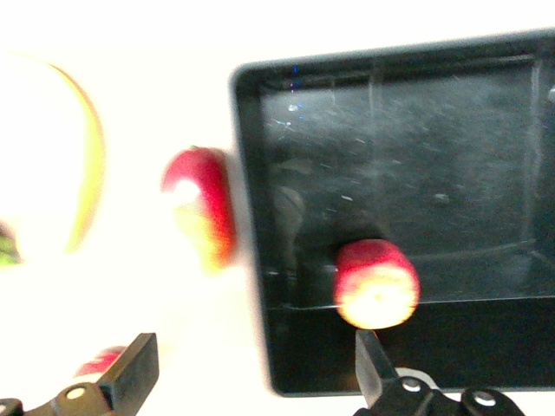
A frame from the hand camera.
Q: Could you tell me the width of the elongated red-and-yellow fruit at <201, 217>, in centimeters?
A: ~5 centimeters
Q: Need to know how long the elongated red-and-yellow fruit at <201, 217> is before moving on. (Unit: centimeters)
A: ~10 centimeters
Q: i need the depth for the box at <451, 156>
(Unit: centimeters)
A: ~29 centimeters
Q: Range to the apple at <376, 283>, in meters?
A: ~0.26 meters
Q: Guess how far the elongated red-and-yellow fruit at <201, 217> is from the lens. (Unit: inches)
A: ~10 inches
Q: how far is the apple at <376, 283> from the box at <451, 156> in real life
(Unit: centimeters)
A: ~13 centimeters
